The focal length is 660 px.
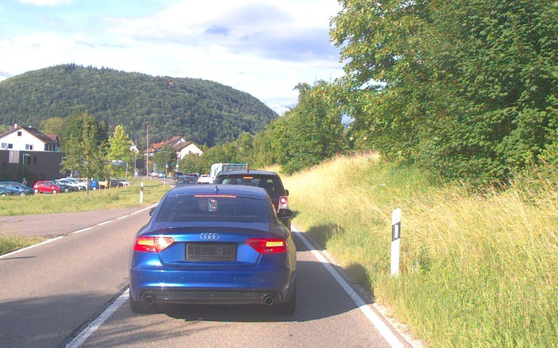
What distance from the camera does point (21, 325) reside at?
6613mm

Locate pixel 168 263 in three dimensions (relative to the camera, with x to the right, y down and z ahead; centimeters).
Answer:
(-109, 85, 653)

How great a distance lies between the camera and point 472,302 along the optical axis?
7.01 meters

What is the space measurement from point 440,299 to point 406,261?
305cm

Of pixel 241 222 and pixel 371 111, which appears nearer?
pixel 241 222

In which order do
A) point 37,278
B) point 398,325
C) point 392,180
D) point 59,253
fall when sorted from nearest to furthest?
1. point 398,325
2. point 37,278
3. point 59,253
4. point 392,180

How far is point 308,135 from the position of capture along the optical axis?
5728cm

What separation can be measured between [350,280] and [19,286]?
185 inches

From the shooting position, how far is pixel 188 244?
6370 mm

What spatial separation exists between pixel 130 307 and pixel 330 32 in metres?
20.1

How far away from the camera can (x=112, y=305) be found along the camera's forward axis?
24.7ft

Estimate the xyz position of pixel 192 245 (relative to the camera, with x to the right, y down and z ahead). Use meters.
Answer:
(-0.86, 0.68, 6.59)

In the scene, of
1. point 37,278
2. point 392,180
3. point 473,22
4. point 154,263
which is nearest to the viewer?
point 154,263

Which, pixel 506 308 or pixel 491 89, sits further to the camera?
pixel 491 89

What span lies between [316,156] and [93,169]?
1963 cm

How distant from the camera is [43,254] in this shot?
1230 centimetres

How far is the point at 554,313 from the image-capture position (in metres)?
6.18

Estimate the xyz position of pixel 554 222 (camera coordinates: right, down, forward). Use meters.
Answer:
(3.91, 0.66, 9.42)

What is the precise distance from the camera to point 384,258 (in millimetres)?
11231

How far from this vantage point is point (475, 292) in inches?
309

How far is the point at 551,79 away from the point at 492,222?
26.1ft

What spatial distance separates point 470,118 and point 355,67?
8890mm

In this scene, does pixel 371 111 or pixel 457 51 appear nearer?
pixel 457 51
